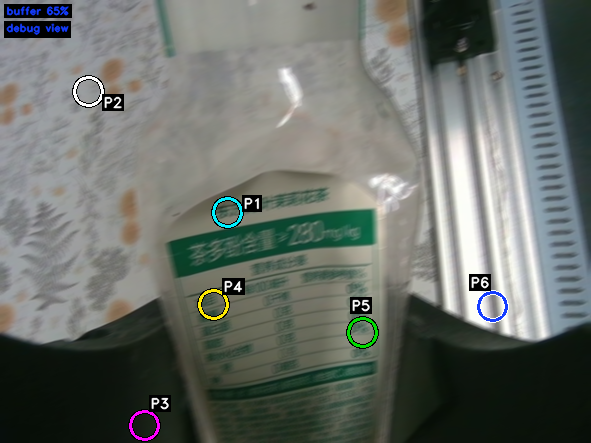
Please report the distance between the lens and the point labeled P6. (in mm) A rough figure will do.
346
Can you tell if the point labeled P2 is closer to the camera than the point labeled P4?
No.
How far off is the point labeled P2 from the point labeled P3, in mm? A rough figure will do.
596
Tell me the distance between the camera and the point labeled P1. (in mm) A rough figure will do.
66
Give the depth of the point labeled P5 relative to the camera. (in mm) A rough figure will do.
78
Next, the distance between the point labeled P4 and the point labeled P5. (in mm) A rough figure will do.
32
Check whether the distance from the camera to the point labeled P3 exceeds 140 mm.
No.
